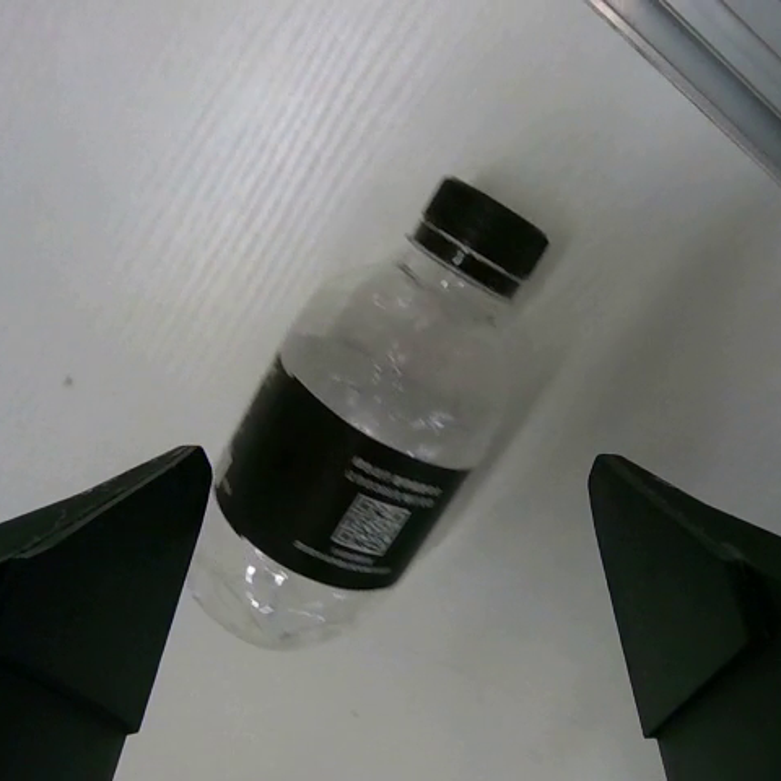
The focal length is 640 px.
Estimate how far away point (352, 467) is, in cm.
15.7
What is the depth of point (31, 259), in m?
0.207
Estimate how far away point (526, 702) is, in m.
0.252
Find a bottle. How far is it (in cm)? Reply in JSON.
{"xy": [376, 410], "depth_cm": 15.4}
